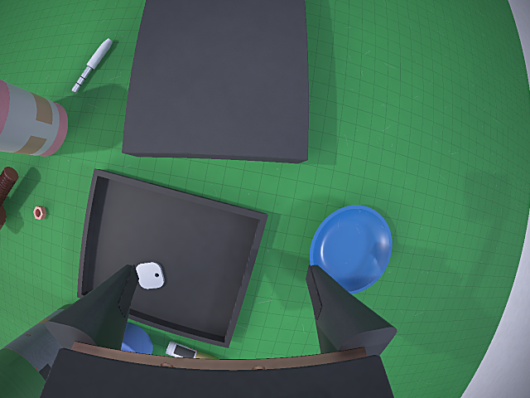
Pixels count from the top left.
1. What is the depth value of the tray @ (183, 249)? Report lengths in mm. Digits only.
221
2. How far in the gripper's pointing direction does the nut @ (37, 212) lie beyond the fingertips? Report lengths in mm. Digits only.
85
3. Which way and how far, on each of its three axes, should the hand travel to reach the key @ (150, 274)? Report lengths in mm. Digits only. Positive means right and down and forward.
[-67, +62, +56]
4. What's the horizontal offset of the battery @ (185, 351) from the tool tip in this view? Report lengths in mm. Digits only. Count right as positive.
-39
